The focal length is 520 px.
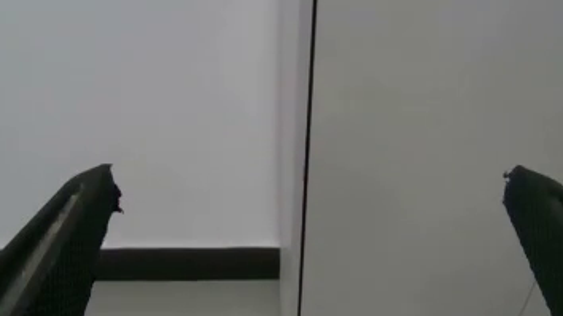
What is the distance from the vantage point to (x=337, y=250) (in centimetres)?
47.8

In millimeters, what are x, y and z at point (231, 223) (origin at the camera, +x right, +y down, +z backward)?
(-79, 101, -787)

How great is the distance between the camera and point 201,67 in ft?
2.152

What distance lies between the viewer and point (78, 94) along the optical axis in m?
0.666

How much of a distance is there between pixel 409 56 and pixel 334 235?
17.5 cm

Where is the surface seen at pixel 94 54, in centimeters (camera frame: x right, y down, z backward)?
(-23.1, -12.6, -64.2)

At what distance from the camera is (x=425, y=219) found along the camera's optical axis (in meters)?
0.466

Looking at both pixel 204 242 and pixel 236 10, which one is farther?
pixel 204 242

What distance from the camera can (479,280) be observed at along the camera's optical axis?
51.7 cm

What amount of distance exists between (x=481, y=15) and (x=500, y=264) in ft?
0.846

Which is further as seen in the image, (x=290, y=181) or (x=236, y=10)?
(x=236, y=10)

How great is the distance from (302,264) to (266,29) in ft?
0.974

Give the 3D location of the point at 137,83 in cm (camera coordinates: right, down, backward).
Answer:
(-18.4, -9.4, -66.3)

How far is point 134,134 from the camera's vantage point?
699 millimetres

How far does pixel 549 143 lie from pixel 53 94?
22.42 inches

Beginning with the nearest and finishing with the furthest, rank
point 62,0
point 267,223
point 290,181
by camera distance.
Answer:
point 290,181
point 62,0
point 267,223

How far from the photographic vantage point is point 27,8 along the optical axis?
0.610 metres

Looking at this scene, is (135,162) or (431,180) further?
(135,162)

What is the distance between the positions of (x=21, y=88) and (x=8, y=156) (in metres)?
0.109

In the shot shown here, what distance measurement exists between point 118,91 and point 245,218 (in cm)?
26.3

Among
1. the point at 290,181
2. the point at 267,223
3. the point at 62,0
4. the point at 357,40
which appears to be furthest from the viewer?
the point at 267,223

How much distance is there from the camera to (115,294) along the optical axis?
806 millimetres

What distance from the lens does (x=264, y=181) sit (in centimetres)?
74.9
